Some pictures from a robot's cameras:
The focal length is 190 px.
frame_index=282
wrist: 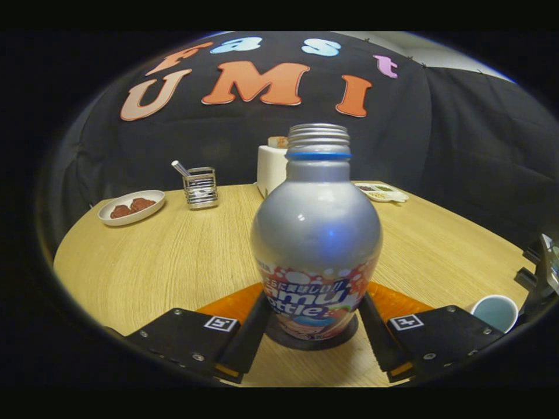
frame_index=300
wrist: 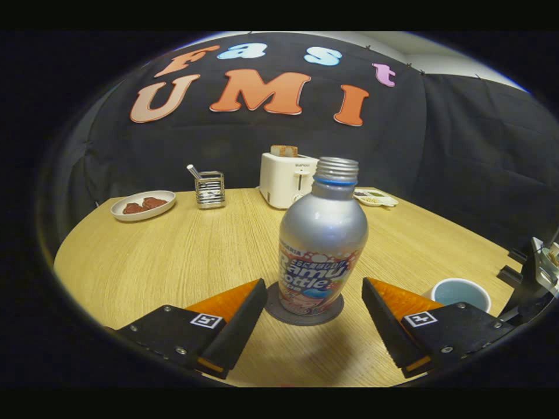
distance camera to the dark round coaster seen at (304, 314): 16 centimeters
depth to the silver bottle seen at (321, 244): 11 centimeters
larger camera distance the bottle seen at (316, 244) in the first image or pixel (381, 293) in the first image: pixel (381, 293) in the first image
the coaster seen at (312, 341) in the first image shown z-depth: 12 centimeters
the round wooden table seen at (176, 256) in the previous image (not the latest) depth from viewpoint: 23 centimeters
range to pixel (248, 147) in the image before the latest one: 55 centimeters
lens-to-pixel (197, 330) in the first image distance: 7 centimeters
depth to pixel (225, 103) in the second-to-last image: 46 centimeters
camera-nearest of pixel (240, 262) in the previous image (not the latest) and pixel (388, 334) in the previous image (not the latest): pixel (388, 334) in the previous image (not the latest)
